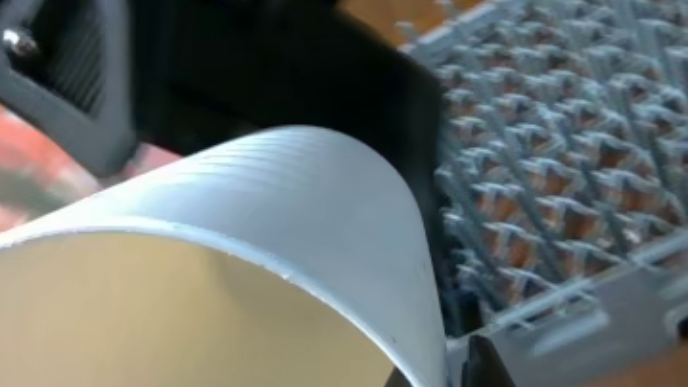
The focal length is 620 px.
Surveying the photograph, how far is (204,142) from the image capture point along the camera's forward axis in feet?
0.66

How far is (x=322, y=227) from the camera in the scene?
9.1 centimetres

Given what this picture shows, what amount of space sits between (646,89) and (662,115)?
4.4cm

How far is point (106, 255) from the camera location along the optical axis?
127 millimetres

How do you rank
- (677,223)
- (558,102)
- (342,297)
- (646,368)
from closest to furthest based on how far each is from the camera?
(342,297)
(646,368)
(677,223)
(558,102)

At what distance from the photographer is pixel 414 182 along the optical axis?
0.19 metres

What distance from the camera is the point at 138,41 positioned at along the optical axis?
0.447ft

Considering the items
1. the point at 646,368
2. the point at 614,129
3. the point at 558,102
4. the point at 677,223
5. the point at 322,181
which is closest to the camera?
the point at 322,181

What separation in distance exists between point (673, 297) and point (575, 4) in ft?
1.34

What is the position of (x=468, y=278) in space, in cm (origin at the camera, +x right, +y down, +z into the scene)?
(10.6, 7.2, 51.8)

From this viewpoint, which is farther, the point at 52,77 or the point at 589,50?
the point at 589,50

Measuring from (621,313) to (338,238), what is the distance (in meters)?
0.36

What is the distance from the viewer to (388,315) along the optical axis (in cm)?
8.0

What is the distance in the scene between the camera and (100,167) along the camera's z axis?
0.424ft

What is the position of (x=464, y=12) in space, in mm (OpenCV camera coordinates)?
(171, -255, 851)

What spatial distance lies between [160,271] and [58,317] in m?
0.02

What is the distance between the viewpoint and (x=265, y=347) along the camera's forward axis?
0.480 feet

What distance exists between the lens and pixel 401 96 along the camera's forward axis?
0.21 meters

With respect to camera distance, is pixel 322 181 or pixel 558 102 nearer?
pixel 322 181

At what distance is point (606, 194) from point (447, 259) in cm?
15.0

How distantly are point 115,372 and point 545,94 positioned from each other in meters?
0.56

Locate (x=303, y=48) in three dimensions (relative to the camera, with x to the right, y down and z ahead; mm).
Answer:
(-12, -47, 202)
